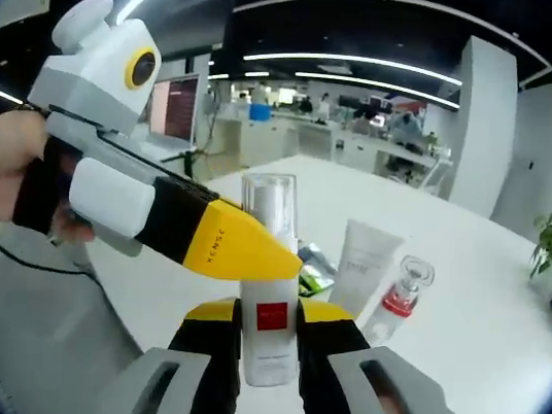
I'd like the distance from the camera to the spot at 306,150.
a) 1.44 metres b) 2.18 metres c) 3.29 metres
b)
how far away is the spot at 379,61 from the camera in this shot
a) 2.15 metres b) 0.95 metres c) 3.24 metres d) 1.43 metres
c)
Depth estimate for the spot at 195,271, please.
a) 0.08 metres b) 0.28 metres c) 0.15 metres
a)
